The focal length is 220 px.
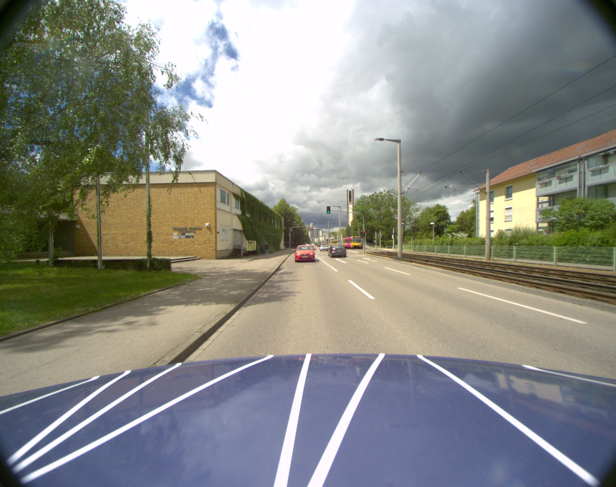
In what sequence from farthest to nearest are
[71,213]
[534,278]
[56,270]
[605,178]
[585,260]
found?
[605,178], [585,260], [56,270], [534,278], [71,213]

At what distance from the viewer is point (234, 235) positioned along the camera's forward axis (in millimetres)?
25276

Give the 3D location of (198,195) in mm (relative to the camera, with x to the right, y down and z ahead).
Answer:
(-10213, -4639, 19992)

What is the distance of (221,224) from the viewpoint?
2124 cm

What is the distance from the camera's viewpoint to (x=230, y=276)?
1046 cm

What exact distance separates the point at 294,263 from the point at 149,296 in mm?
11943

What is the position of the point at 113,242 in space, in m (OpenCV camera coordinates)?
(-18.60, -0.35, 20.50)

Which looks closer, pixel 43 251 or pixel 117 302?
pixel 117 302

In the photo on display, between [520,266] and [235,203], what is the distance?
25.4m

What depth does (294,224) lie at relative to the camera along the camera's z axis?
58.2 metres

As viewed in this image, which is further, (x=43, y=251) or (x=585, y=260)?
(x=585, y=260)

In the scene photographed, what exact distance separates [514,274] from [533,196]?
20.1 metres

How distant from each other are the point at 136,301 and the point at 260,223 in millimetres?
27953

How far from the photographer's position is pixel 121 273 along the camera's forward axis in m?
10.5

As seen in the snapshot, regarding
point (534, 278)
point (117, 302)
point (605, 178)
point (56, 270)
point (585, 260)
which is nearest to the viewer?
point (117, 302)

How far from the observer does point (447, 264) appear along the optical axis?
1525 cm

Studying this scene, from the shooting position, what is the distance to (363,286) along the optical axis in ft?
26.6

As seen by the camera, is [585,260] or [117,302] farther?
[585,260]

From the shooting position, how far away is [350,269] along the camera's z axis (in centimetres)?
1308

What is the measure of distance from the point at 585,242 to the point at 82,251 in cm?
3871

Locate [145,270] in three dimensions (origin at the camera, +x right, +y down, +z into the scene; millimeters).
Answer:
(-8054, 1215, 10632)

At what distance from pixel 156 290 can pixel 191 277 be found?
120 inches

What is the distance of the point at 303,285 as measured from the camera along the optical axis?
28.7 feet
